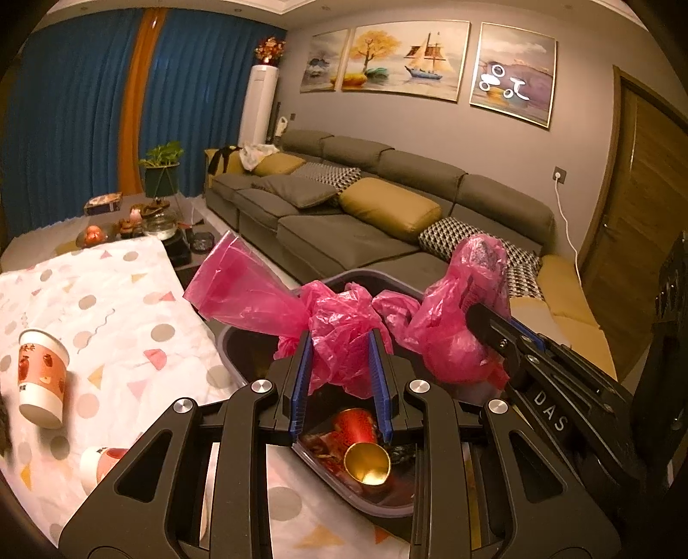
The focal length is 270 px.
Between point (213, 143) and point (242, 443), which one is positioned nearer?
point (242, 443)

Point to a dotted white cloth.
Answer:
(108,310)

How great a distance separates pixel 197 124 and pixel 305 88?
129.5cm

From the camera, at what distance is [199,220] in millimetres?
1125

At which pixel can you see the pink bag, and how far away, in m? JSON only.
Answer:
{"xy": [340, 327], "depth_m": 0.122}

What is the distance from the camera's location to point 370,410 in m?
0.398

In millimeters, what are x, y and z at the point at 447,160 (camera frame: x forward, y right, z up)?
(1612, 748, 794)

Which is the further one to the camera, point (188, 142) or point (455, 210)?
point (188, 142)

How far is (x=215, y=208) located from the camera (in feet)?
7.157

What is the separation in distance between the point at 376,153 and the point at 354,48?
1257mm

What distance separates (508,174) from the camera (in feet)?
4.407

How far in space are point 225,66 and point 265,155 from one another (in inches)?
57.27

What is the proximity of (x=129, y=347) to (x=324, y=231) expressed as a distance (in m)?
1.170

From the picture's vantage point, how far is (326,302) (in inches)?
5.12

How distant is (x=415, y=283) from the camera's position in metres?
1.022

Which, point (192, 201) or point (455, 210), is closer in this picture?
point (455, 210)

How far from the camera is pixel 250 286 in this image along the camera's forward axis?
0.115 metres

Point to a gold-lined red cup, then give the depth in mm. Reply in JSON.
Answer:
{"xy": [366, 456], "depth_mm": 299}

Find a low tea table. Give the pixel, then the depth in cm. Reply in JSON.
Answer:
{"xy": [130, 201], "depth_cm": 120.5}

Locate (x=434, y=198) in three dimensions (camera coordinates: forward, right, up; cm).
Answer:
(157.8, 60.7, 48.5)

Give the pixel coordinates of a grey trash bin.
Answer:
(370, 508)

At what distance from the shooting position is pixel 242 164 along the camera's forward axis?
7.413 ft
